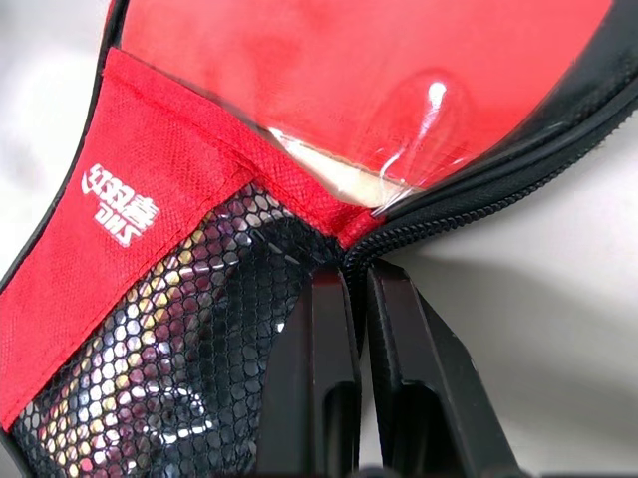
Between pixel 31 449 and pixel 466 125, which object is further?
pixel 31 449

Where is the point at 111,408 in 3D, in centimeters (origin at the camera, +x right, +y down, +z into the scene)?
(-5.8, 4.9, 11.2)

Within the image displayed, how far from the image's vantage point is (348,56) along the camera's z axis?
10.0 cm

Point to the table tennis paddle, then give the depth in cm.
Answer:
(339, 59), 10.1 cm

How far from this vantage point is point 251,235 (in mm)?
103

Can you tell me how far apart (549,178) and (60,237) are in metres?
0.144

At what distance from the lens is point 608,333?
3.26 inches

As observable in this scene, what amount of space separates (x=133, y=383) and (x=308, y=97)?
0.094 m

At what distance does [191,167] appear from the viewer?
0.112m

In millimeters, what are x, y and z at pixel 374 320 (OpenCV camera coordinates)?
(12, 16, 75)

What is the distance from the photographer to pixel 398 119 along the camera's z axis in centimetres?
9.2

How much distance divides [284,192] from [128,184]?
0.173 feet

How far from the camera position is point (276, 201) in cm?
10.2

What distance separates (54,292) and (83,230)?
2.4 centimetres

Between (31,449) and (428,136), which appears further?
(31,449)

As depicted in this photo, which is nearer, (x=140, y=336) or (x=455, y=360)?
(x=455, y=360)

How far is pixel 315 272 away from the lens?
3.32 inches

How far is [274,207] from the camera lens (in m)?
0.102
